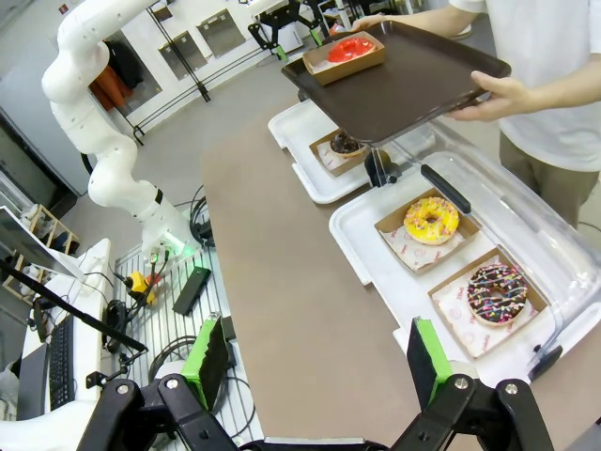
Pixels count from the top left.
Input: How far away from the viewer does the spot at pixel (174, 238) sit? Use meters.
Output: ~1.020 m.
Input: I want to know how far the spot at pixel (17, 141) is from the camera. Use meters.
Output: ~3.080 m.
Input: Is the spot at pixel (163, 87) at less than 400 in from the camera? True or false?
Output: True.
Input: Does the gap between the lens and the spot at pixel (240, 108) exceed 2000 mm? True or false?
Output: True.
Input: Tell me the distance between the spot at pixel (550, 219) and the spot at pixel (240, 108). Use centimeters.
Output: ~326.9 cm.
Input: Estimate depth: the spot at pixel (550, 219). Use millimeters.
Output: ~460 mm.
